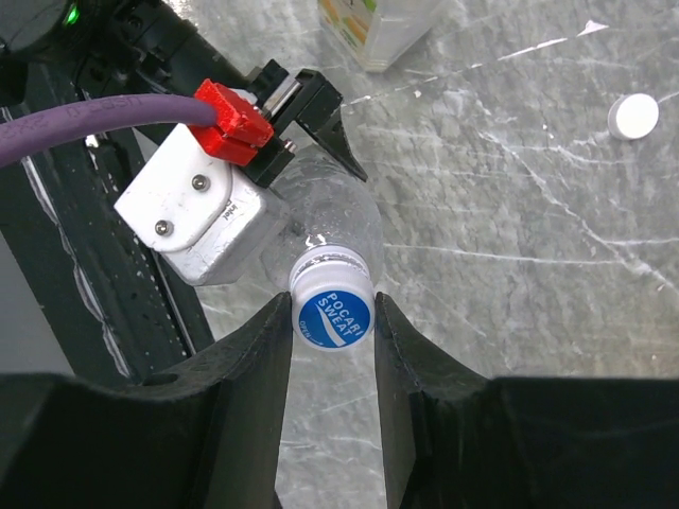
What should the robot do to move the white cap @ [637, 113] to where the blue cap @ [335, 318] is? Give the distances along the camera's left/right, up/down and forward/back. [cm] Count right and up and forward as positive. (-26.3, -14.6, -23.0)
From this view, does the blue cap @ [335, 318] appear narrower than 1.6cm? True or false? False.
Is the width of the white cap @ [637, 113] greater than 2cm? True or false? True.
